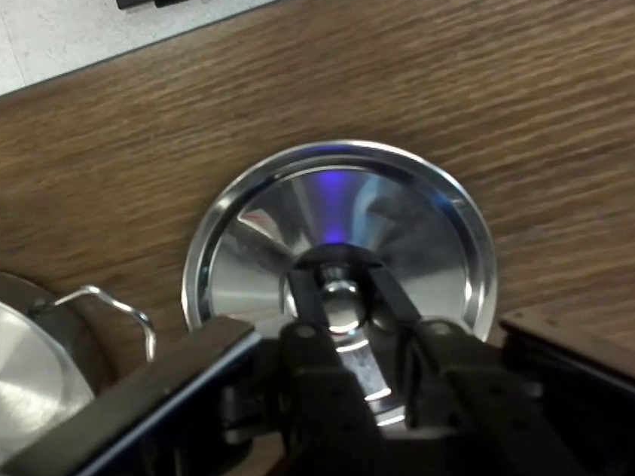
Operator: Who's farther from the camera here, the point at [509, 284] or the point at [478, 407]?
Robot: the point at [509, 284]
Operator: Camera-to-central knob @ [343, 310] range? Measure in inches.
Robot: 6.6in
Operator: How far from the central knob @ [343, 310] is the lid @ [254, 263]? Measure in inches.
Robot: 1.3in
